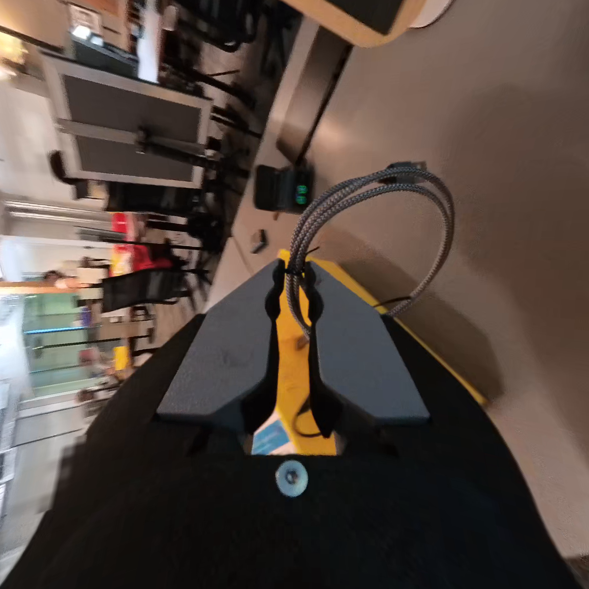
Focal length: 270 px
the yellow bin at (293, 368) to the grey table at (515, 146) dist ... 41cm
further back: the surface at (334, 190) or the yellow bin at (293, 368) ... The yellow bin at (293, 368)
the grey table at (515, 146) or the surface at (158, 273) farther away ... The surface at (158, 273)
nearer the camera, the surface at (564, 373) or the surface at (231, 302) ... The surface at (231, 302)
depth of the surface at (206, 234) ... 275cm
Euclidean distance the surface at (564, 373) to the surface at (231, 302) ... 29cm
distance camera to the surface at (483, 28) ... 27cm
